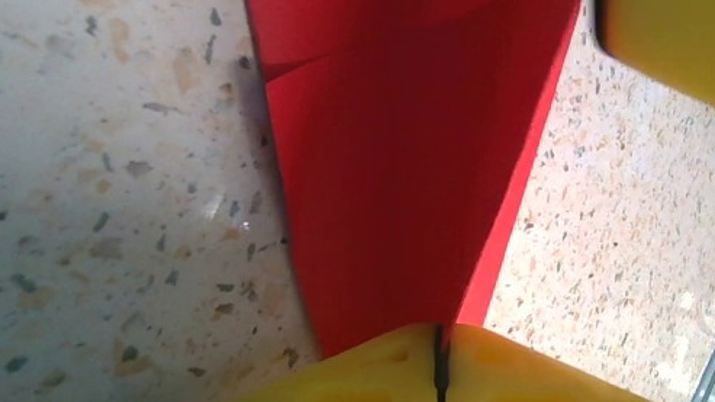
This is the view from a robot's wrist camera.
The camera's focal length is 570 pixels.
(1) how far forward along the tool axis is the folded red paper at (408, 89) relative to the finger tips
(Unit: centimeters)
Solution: 1.9 centimeters.
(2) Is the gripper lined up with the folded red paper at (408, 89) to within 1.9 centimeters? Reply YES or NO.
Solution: NO.
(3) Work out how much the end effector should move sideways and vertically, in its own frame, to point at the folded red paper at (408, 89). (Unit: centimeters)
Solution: Left 0.6 centimeters and up 3.9 centimeters.
